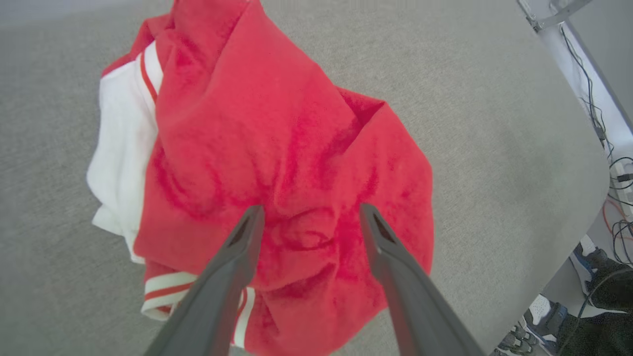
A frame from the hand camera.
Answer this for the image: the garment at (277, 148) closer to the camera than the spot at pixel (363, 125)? Yes
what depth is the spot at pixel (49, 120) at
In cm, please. 16.4 centimetres
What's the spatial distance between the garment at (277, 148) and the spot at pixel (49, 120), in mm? 174 millimetres
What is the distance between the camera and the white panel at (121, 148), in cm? 13.8 centimetres
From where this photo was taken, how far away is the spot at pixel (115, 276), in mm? 152 millimetres
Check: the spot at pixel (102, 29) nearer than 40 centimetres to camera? Yes
